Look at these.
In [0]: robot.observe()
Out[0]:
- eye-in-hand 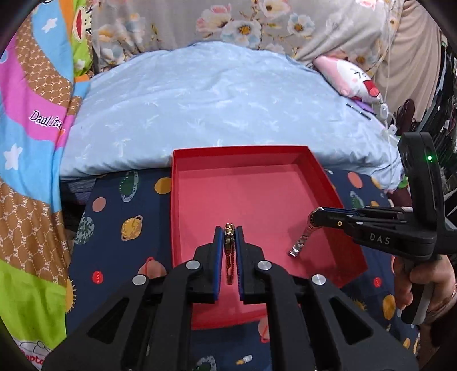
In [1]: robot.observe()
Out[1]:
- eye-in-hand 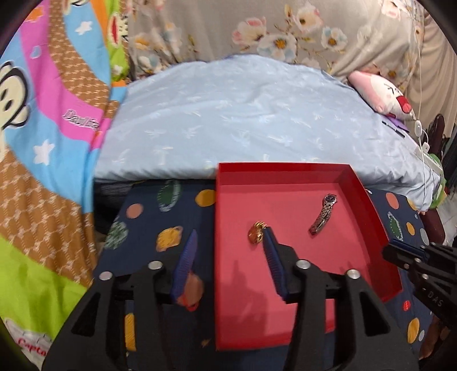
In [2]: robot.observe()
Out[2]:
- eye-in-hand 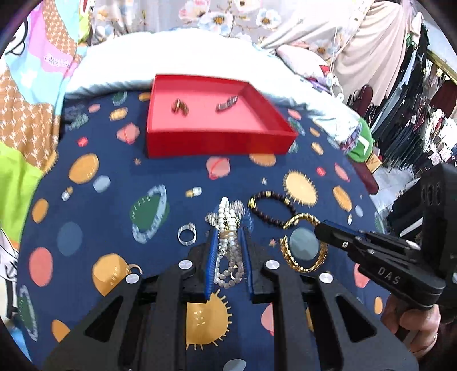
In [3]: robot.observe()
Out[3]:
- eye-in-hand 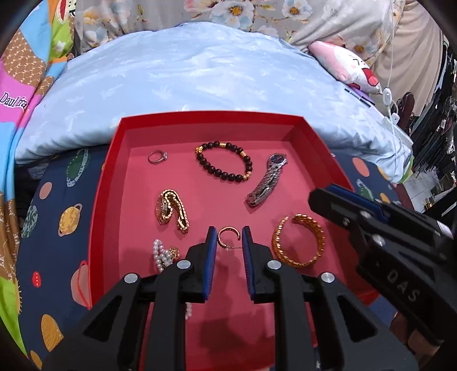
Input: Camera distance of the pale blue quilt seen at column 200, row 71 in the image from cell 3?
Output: It's roughly 29.3 cm from the lens.
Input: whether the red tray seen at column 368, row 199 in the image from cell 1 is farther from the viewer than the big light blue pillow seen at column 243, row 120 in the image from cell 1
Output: No.
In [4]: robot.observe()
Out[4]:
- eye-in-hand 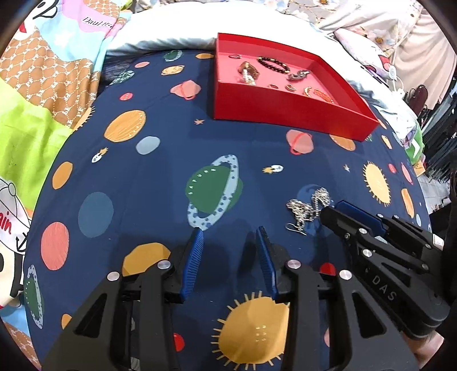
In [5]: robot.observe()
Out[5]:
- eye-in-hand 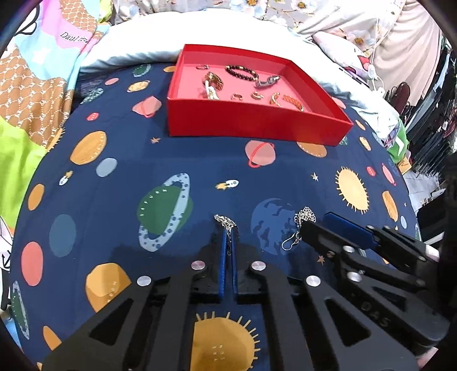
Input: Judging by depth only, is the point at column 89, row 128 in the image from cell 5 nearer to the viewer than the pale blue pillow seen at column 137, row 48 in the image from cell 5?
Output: Yes.
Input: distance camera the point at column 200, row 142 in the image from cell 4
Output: That's 16.9 cm.
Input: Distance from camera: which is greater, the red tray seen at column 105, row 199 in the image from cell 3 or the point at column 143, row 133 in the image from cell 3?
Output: Looks like the point at column 143, row 133 in the image from cell 3.
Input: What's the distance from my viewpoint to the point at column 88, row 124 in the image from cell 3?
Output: Somewhere near 16.9 cm.
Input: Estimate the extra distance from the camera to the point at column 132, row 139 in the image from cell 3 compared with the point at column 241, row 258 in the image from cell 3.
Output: by 4.0 cm
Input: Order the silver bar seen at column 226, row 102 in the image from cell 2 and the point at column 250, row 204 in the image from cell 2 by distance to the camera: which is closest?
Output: Pretty sure it's the point at column 250, row 204 in the image from cell 2.
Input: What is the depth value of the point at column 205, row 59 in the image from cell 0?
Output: The depth is 64.5 cm.
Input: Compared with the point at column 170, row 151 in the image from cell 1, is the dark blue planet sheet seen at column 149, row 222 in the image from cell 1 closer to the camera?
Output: Yes.
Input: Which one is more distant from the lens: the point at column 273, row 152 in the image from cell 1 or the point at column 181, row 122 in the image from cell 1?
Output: The point at column 181, row 122 in the image from cell 1 is further.
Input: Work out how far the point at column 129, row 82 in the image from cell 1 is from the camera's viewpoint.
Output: Close to 62.6 cm.
